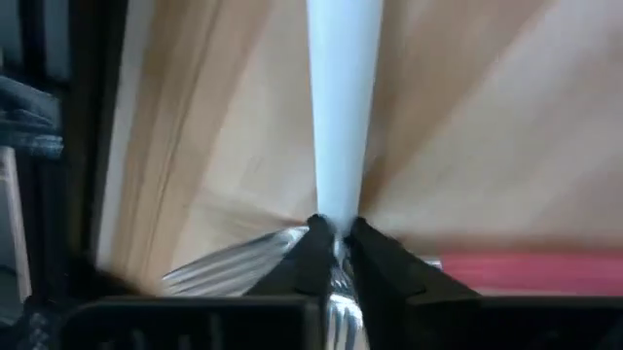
Operator: If the robot exchanged the positions of the white-handled fork at pixel <343, 107> and the pink-handled fork at pixel <527, 272>, would the pink-handled fork at pixel <527, 272> appear on the left or right of the white-handled fork at pixel <343, 107>?
Robot: left
Operator: If this photo were flipped upside down, would the pink-handled fork at pixel <527, 272> appear above the white-handled fork at pixel <343, 107>?
Robot: yes
Operator: Sliding the white-handled fork at pixel <343, 107> away from the pink-handled fork at pixel <527, 272>? Push it right or left, as the camera sees it?
Robot: left
